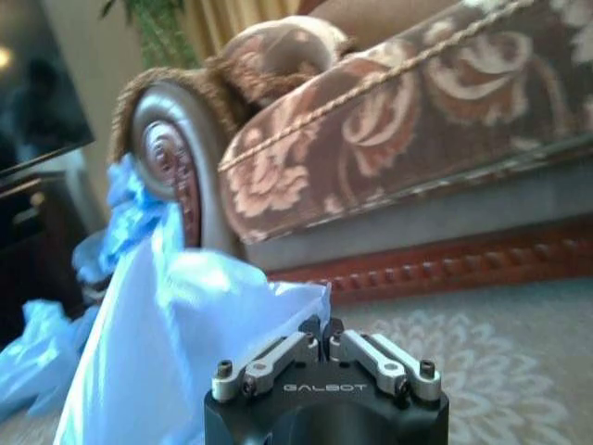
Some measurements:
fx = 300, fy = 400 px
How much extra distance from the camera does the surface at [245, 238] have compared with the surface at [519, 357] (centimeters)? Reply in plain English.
18.4 centimetres.

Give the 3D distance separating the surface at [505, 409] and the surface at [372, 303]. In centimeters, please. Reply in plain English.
About 36.6 centimetres apart.

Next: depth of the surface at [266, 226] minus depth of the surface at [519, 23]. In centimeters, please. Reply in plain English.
Roughly 23.9 centimetres.

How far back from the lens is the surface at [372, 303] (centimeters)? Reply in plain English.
Its depth is about 81.0 centimetres.

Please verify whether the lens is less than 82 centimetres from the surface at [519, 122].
yes

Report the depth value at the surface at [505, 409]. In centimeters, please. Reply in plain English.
Close to 47.5 centimetres.

